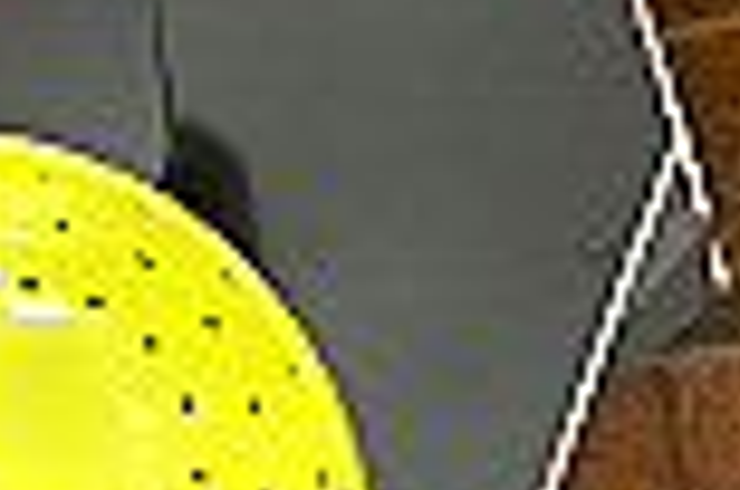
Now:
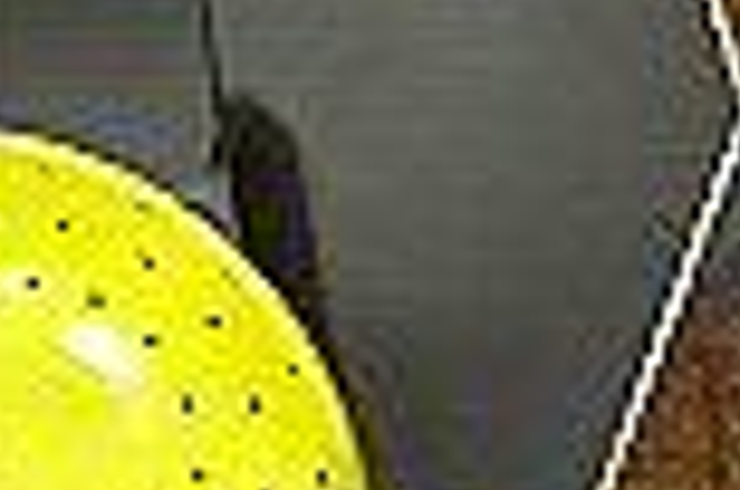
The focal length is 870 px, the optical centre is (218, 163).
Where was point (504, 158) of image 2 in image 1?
[447, 176]
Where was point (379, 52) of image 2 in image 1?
[327, 73]
